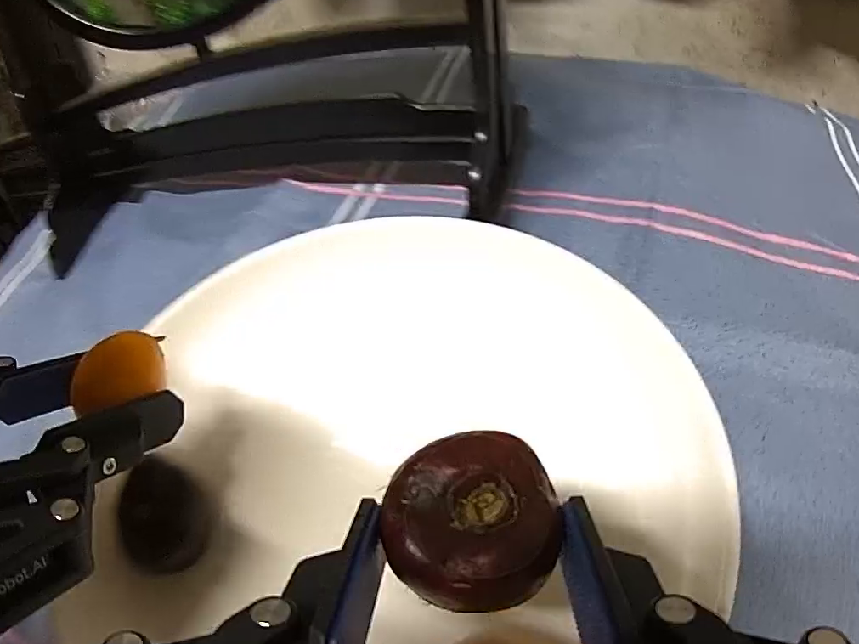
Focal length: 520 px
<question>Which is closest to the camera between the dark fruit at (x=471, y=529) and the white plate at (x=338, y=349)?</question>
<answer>the dark fruit</answer>
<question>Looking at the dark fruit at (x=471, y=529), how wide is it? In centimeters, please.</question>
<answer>3.8 cm</answer>
